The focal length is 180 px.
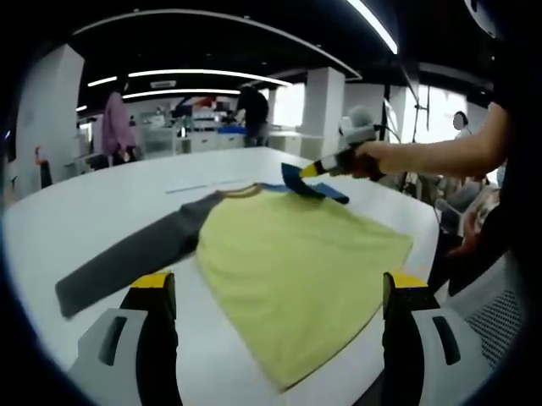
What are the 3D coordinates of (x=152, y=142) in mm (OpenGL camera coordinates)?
(-1542, 703, -1738)

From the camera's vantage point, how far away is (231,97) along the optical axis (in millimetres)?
5204

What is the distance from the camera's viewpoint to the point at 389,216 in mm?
407

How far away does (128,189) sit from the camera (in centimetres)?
45.5

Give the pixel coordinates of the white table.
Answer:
(77, 212)

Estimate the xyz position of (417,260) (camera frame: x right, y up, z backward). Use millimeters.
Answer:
(263, -114, -248)

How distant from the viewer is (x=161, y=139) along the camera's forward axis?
5.868 ft

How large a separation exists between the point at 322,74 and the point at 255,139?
9.542 ft

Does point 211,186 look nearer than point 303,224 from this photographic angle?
No

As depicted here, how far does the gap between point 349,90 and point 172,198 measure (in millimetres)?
5420

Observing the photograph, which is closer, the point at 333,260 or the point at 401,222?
the point at 333,260

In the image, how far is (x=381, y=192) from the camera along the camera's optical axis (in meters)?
0.58

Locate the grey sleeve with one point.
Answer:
(127, 258)

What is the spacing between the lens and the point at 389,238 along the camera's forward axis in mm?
308

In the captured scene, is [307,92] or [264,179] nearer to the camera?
[264,179]

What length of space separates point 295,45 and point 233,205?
4.07 meters

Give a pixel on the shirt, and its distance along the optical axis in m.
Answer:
[288, 271], 0.232 m

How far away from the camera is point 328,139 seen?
4.19 meters

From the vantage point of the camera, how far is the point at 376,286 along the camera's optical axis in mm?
202

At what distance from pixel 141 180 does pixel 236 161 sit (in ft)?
1.44

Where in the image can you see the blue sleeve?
(318,185)
